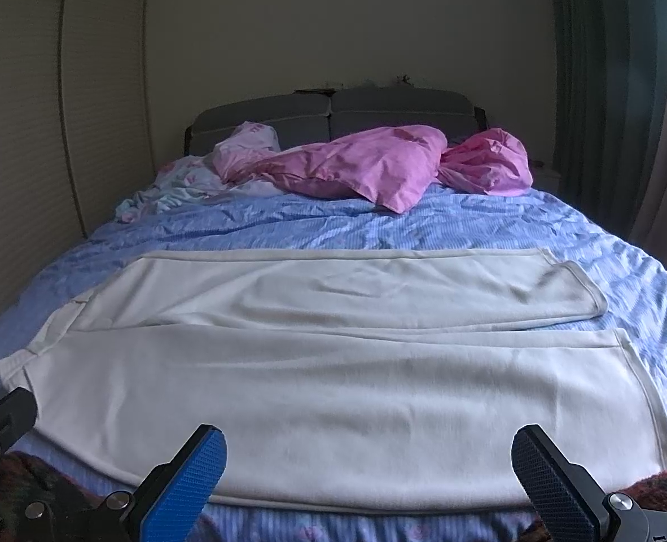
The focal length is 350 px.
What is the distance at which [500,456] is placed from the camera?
26.7 cm

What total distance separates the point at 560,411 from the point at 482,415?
0.093m

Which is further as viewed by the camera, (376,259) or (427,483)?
(376,259)

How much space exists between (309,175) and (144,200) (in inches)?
30.09

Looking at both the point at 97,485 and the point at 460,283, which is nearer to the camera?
the point at 97,485

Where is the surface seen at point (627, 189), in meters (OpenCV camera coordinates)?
(1.476, -0.492, 1.277)

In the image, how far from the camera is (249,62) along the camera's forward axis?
1.985 metres

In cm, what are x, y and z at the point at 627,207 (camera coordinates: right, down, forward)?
(148.3, -40.0, 129.8)

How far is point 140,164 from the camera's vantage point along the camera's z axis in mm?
2114

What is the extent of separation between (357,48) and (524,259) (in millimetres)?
1985

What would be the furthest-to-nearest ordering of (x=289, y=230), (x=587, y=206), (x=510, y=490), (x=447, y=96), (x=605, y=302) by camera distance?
1. (x=447, y=96)
2. (x=587, y=206)
3. (x=289, y=230)
4. (x=605, y=302)
5. (x=510, y=490)

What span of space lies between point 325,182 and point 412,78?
1606mm

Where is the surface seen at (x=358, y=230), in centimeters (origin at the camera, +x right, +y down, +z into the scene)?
(5.0, -8.4, 70.5)

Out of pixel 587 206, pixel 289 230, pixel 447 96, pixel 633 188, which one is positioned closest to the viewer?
pixel 289 230

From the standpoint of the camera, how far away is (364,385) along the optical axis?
0.345 meters

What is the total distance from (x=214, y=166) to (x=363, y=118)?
103.3 cm

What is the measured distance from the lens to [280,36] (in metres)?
1.909

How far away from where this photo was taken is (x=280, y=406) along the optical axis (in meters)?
0.336

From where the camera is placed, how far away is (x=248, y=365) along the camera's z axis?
15.02 inches

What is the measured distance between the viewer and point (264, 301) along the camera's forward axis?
49.7cm

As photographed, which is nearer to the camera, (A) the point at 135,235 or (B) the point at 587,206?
(A) the point at 135,235

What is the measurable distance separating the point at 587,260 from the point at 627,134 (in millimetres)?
1332

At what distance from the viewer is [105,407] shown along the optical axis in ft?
1.106
